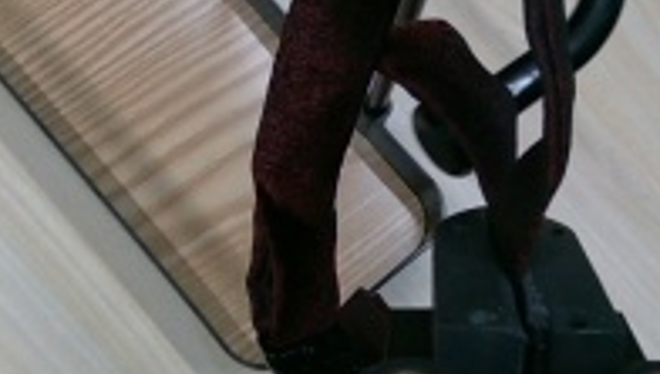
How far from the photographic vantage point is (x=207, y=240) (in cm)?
28.8

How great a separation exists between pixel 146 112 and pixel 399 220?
0.354 ft

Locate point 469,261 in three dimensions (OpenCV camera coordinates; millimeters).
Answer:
(18, 9, 92)

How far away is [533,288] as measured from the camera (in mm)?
85

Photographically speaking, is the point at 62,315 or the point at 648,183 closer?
the point at 62,315

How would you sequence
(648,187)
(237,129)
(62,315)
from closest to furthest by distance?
(62,315)
(237,129)
(648,187)

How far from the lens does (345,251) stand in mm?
292

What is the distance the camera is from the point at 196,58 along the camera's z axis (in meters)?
0.310

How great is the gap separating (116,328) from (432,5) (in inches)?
7.67

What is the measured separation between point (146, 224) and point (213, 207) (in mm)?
25

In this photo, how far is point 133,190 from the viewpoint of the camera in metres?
0.291

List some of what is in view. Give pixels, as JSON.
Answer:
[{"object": "dark red strap", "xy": [311, 126]}]

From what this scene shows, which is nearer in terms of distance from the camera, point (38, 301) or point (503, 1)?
point (38, 301)

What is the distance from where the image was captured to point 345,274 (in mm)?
290

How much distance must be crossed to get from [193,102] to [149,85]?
0.71 inches

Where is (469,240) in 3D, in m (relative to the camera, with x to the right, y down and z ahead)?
(0.020, 0.007, 0.100)

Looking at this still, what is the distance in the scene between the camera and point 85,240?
291 mm

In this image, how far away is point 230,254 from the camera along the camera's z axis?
28.8cm
